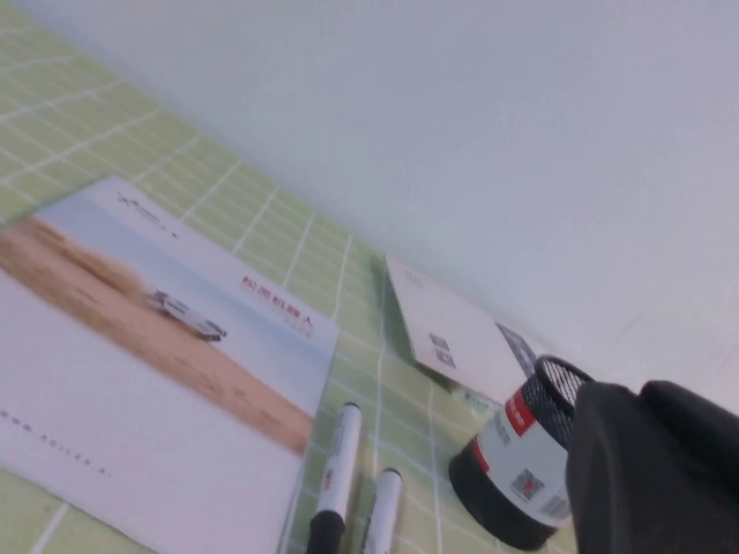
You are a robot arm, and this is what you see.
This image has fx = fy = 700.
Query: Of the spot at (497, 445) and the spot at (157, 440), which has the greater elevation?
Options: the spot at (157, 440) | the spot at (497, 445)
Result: the spot at (497, 445)
